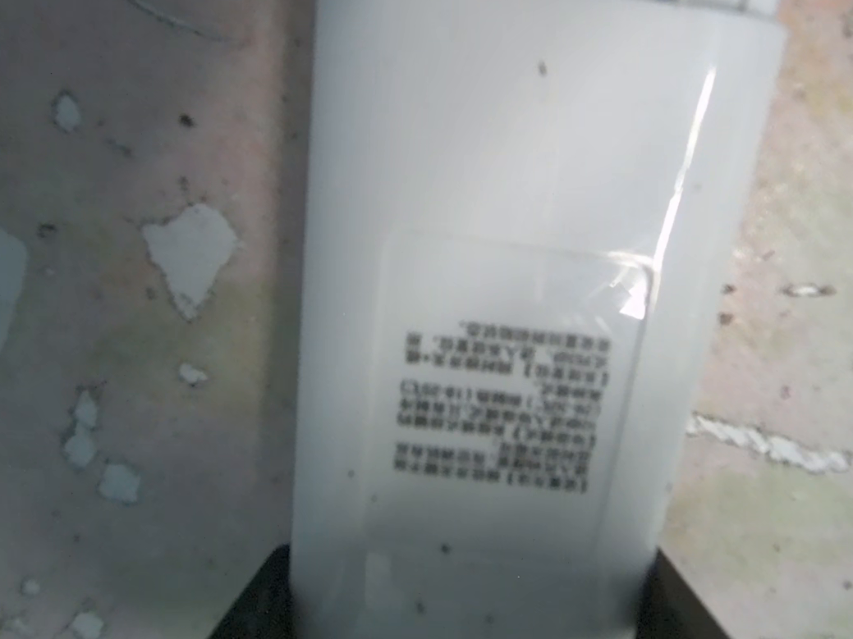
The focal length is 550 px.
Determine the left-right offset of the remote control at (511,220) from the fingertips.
right: 0.008 metres
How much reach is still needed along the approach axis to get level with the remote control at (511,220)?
approximately 0.006 metres
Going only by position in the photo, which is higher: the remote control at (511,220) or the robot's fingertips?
the remote control at (511,220)
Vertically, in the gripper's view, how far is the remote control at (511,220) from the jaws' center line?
up: 0.057 metres
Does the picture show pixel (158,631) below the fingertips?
yes
